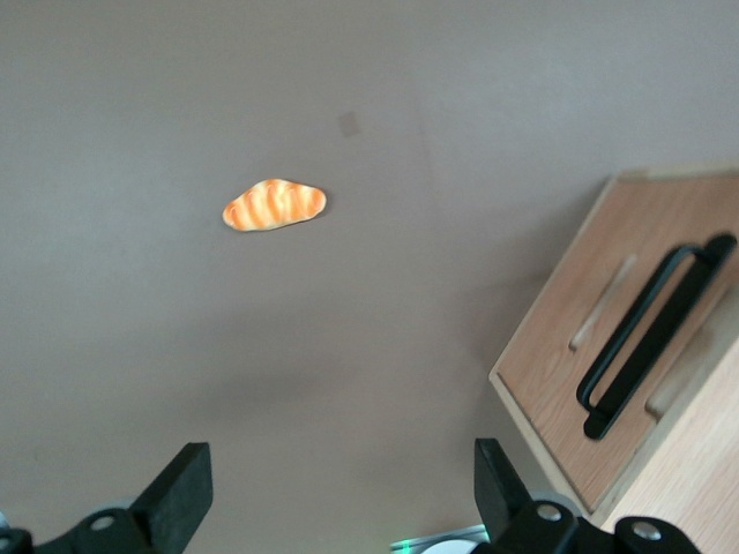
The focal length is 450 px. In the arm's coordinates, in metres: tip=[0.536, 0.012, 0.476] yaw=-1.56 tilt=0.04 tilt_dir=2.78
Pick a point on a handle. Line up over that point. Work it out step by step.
Handle: pixel (711, 254)
Going straight down, the gripper lands at: (366, 253)
Gap right in the picture ~ 0.283 m
Gap up in the picture ~ 0.033 m
Picture right, in the arm's axes = (cos(yaw), sin(yaw)) = (cos(-1.56), sin(-1.56)) = (0.011, -1.000)
Picture up, in the arm's axes = (-sin(yaw), cos(yaw)) = (1.000, 0.011)
Move = gap right * picture right + gap up * picture up = 0.283 * (0.011, -1.000) + 0.033 * (1.000, 0.011) = (0.036, -0.283) m
Target = tip + move = (0.536, 0.012) + (0.036, -0.283) = (0.572, -0.271) m
Distance to move = sqrt(0.036**2 + (-0.283)**2) = 0.285 m
Lined up before the move (within 0.02 m)? 0.285 >= 0.02, so no
